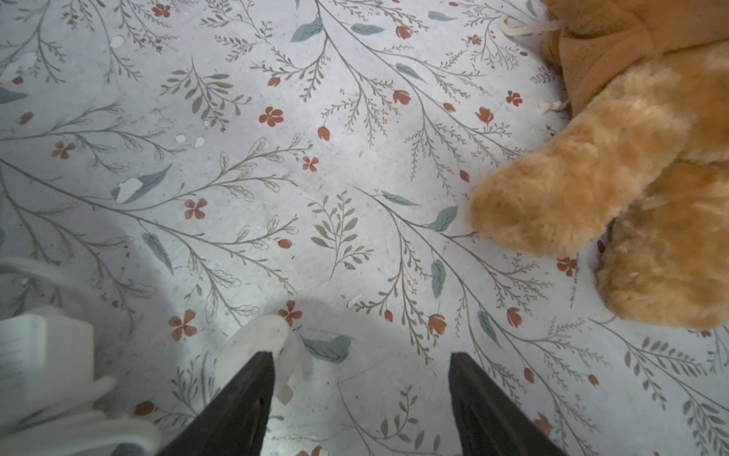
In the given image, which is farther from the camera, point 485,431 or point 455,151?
point 455,151

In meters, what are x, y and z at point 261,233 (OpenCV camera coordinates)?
(-0.063, 0.006, 0.160)

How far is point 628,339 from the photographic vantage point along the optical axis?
175mm

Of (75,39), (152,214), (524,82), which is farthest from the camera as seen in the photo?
(524,82)

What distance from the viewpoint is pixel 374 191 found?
0.182 meters

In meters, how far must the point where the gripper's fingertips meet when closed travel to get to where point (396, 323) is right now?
0.063

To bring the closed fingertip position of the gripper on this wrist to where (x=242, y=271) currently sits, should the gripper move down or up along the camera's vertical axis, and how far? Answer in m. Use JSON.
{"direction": "up", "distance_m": 0.024}

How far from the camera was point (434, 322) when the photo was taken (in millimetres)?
158

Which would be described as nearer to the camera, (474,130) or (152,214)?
(152,214)

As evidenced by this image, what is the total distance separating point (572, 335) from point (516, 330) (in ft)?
0.135

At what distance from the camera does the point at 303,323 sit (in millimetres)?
147

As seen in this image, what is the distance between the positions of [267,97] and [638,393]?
12.46 inches

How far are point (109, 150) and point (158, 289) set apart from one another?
93 mm

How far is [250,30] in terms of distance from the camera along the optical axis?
0.215 metres

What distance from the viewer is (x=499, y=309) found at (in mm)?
168

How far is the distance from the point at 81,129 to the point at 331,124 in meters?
0.161

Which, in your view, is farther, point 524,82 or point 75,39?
point 524,82

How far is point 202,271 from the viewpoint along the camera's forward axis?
5.79 inches

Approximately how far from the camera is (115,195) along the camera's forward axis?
0.503 ft

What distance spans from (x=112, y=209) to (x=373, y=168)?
164mm

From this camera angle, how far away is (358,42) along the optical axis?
229mm

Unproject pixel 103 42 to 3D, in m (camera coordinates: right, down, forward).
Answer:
(-0.191, -0.124, 0.188)

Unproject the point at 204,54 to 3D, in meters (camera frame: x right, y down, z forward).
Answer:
(-0.123, -0.123, 0.198)

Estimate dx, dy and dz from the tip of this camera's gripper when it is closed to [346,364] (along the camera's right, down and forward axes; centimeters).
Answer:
(-0.9, 2.3, 4.8)

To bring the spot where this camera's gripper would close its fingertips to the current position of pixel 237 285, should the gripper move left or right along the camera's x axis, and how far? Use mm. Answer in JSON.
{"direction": "left", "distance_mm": 73}

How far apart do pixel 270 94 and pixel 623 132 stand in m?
0.225

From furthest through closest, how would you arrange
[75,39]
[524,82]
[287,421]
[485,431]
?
[524,82]
[75,39]
[287,421]
[485,431]
